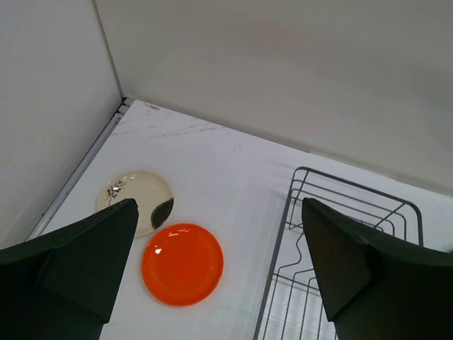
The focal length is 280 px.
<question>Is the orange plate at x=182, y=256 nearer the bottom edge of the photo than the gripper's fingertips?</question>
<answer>yes</answer>
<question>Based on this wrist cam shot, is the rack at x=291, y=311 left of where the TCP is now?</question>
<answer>no</answer>
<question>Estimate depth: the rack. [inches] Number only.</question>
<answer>19.8</answer>
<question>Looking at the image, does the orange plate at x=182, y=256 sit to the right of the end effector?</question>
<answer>no</answer>
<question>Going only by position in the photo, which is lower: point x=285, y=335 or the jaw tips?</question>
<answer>point x=285, y=335</answer>
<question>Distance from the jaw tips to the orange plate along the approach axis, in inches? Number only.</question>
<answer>5.1</answer>
